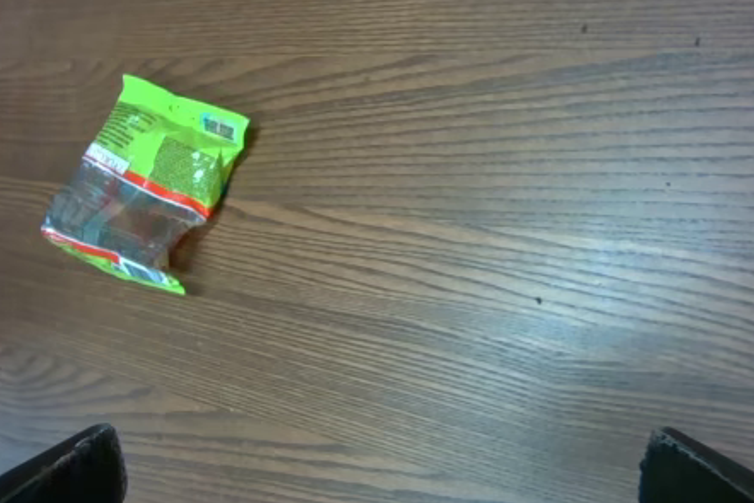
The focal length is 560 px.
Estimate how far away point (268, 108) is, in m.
0.448
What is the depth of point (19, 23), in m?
0.582
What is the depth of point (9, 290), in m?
0.536
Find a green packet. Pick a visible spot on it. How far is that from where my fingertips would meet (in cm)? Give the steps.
Where the fingertips would meet: pixel (377, 456), depth ≈ 9.5 cm
Green packet: pixel (142, 193), depth ≈ 44.5 cm
Forward = object depth - fingertip depth = 44.5 - 9.5 = 35.0 cm
Right of the fingertips ≈ -19.0 cm
Down from the fingertips ≈ -8.3 cm
Distance = sqrt(forward^2 + right^2 + down^2) = sqrt(35.0^2 + (-19.0)^2 + (-8.3)^2) = 40.7 cm
